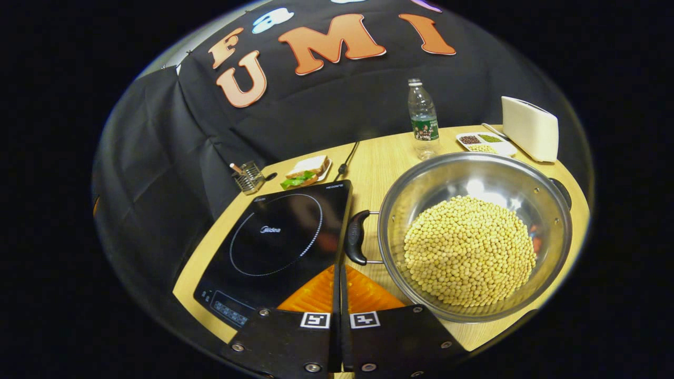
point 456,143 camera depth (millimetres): 378
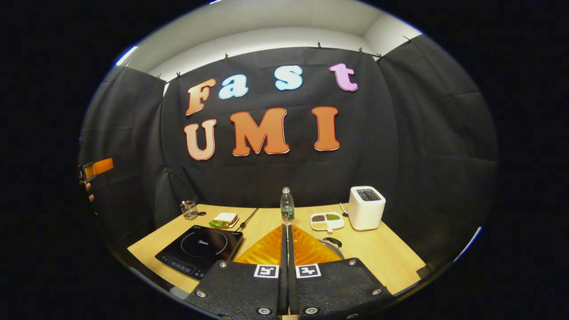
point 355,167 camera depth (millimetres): 848
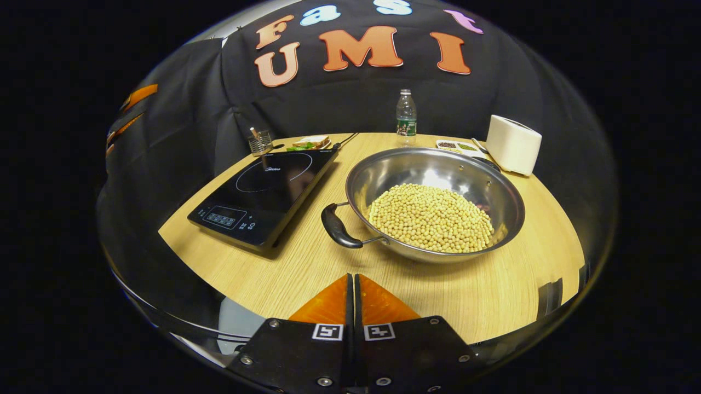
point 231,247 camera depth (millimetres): 269
